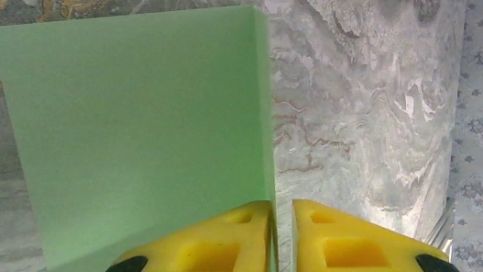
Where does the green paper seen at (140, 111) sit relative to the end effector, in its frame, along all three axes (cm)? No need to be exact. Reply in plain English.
The fingertips need to go 5 centimetres to the left, 1 centimetre up and 3 centimetres forward.
